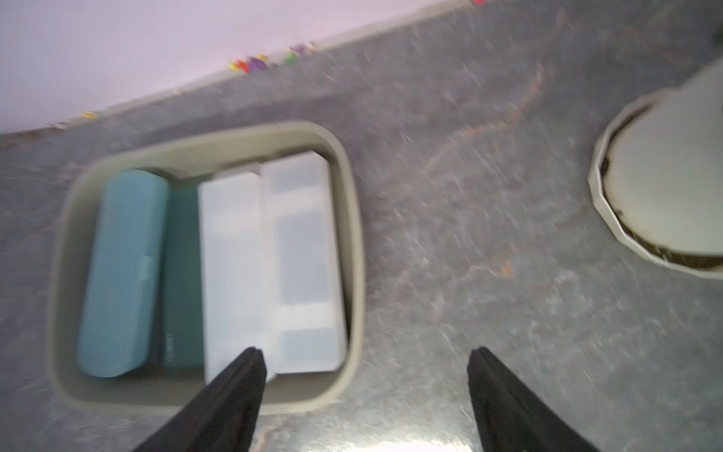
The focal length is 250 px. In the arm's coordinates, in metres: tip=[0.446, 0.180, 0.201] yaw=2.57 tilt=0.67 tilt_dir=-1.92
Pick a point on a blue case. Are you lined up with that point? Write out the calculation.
Blue case: at (114, 338)
Spot straight below the gripper: (393, 303)
Offset right in the image ~ -0.292 m
Offset up in the image ~ -0.034 m
Image right, in the arm's axes = (cos(yaw), sin(yaw)) = (cos(2.57), sin(2.57)) = (-0.841, 0.541)
Image up, in the arm's axes = (-sin(yaw), cos(yaw)) = (-0.541, -0.841)
Move = offset right * image right + offset up * image up = -0.292 * (-0.841, 0.541) + (-0.034) * (-0.541, -0.841) = (0.264, -0.129) m
New position = tip + move = (0.446, 0.180) + (0.264, -0.129) = (0.710, 0.051) m
Distance to move = sqrt(0.264**2 + (-0.129)**2) = 0.294 m
Lined up (within 0.02 m)? 0.294 >= 0.02, so no
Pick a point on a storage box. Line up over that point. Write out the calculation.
Storage box: at (149, 391)
Spot straight below the gripper: (393, 303)
Offset right in the image ~ -0.249 m
Offset up in the image ~ -0.083 m
Image right, in the arm's axes = (cos(yaw), sin(yaw)) = (cos(2.57), sin(2.57)) = (-0.841, 0.541)
Image up, in the arm's axes = (-sin(yaw), cos(yaw)) = (-0.541, -0.841)
Move = offset right * image right + offset up * image up = -0.249 * (-0.841, 0.541) + (-0.083) * (-0.541, -0.841) = (0.254, -0.065) m
New position = tip + move = (0.446, 0.180) + (0.254, -0.065) = (0.700, 0.115) m
Distance to move = sqrt(0.254**2 + (-0.065)**2) = 0.262 m
Lined up before moving (within 0.02 m)? 0.262 >= 0.02, so no
